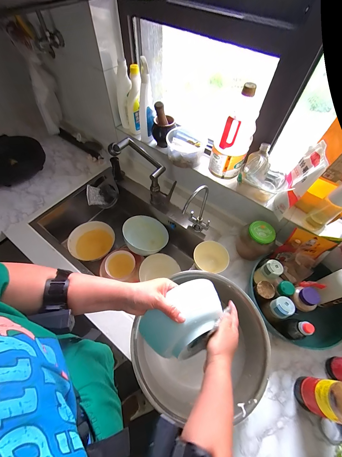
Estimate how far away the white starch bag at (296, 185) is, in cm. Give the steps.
Edge pixels: (326, 148), (272, 211)
Real size: about 23.6 cm
Size in the image = sqrt((326 - 272)^2 + (211 - 148)^2) = 83 px
Focal length: about 200 px
Depth = focal length * real size / size in the image = 200 * 23.6 / 83 = 56.9 cm
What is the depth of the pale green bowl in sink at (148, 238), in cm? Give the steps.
Edge pixels: (122, 234), (168, 235)
Real size: about 20.1 cm
Size in the image = sqrt((168 - 122)^2 + (235 - 234)^2) = 46 px
Depth = focal length * real size / size in the image = 200 * 20.1 / 46 = 87.4 cm
